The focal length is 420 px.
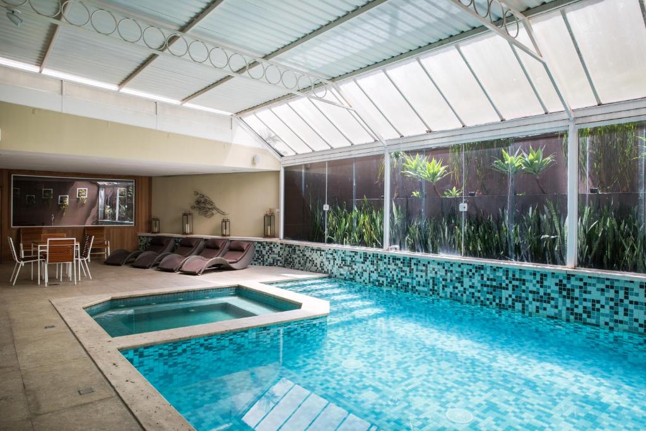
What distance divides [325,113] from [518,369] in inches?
286

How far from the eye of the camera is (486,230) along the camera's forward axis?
8.02 meters

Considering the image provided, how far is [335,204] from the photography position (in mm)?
11297

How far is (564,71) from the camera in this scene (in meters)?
6.32

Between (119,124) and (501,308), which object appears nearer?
(501,308)

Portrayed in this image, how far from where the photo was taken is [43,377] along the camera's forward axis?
3.90 meters

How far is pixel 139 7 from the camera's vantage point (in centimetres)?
602

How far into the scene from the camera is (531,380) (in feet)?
14.8

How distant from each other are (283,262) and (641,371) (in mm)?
9081

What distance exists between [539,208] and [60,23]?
785cm

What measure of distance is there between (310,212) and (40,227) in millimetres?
8609

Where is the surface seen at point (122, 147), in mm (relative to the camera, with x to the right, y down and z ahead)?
(-4665, -1587, 9781)

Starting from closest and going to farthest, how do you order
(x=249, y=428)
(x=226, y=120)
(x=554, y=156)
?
1. (x=249, y=428)
2. (x=554, y=156)
3. (x=226, y=120)

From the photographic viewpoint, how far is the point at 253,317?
21.3 feet

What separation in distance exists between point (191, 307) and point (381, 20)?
584 cm

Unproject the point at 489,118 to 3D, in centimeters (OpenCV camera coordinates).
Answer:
(310, -180, 779)

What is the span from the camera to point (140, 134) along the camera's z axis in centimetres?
1010

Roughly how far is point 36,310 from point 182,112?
6177 mm

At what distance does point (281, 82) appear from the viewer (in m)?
9.15

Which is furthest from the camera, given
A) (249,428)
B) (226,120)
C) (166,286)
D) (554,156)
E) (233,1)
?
(226,120)

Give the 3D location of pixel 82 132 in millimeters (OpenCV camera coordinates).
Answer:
(-5229, -1809, 9125)

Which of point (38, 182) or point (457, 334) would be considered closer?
point (457, 334)

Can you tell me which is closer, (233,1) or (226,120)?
(233,1)
